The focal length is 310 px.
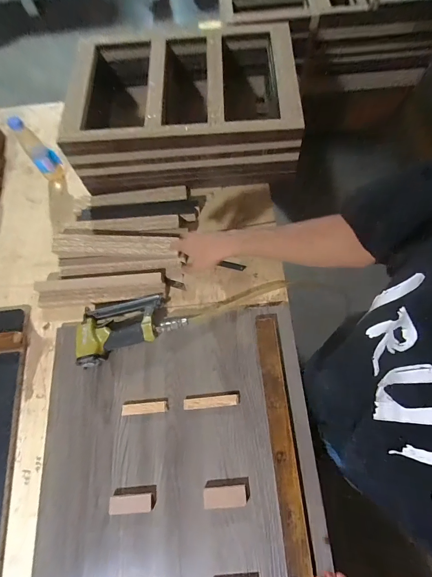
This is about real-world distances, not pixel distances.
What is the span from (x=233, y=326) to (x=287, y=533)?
39.7cm

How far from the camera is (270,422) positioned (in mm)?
619

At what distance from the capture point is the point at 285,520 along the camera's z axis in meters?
0.56

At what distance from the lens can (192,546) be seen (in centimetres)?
55.6

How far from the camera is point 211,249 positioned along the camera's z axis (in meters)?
0.54

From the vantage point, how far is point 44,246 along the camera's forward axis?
0.85m

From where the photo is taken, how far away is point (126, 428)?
0.66m

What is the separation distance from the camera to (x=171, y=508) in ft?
1.92

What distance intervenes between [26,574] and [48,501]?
4.48 inches

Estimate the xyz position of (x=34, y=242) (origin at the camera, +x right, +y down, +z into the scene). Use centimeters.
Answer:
(-48.9, -12.2, 85.0)

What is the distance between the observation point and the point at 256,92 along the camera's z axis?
1047 millimetres

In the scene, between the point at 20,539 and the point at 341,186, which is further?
the point at 341,186

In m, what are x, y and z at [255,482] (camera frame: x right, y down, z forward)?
(0.077, 0.376, 0.594)

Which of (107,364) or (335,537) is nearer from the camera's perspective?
(335,537)

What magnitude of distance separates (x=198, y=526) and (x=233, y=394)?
244 mm

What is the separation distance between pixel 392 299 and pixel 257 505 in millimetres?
499

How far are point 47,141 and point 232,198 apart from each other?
0.65 metres

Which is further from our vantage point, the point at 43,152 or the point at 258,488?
the point at 43,152

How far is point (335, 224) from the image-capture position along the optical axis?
0.47 m

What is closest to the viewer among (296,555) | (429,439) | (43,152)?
(429,439)

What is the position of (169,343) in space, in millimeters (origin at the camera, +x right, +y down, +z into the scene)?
(-106, 126, 707)

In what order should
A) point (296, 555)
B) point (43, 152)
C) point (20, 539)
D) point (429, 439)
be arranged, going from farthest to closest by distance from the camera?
point (43, 152), point (20, 539), point (296, 555), point (429, 439)
